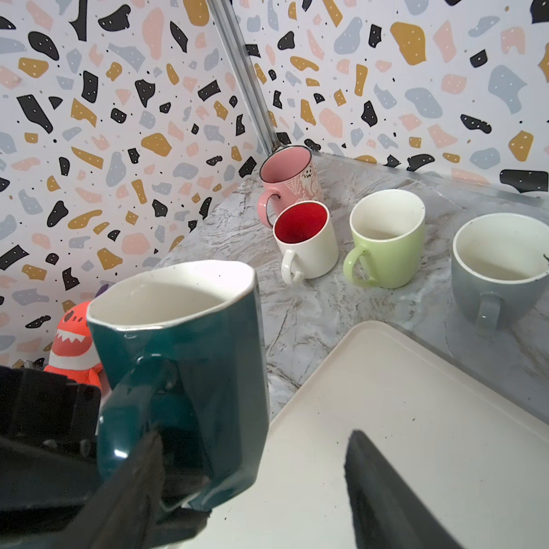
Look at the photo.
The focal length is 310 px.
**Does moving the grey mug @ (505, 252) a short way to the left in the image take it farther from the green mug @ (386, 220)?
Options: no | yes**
no

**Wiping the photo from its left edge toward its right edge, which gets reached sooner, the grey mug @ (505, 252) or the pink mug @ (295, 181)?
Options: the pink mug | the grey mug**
the pink mug

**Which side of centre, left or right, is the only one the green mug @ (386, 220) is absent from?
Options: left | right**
left

